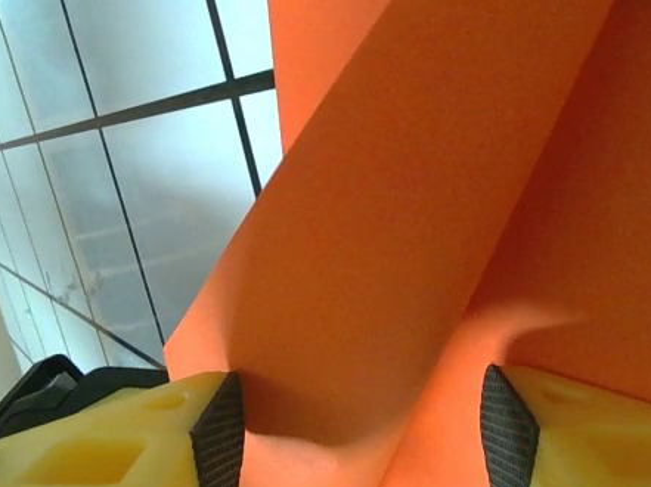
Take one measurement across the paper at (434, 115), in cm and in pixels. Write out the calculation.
Real size ≈ 2.5 cm
Endpoints: (346, 68), (530, 168)
Size in the image = √((530 − 346)² + (168 − 68)²) = 209 px
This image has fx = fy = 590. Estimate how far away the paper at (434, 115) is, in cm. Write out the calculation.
Distance from the camera = focal length × real size ÷ size in the image = 590 × 2.5 ÷ 209 = 7.1 cm
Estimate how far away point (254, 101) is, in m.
0.126
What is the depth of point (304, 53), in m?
0.106
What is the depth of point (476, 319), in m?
0.088
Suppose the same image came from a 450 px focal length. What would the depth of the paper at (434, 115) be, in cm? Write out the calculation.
Distance from the camera = focal length × real size ÷ size in the image = 450 × 2.5 ÷ 209 = 5.4 cm
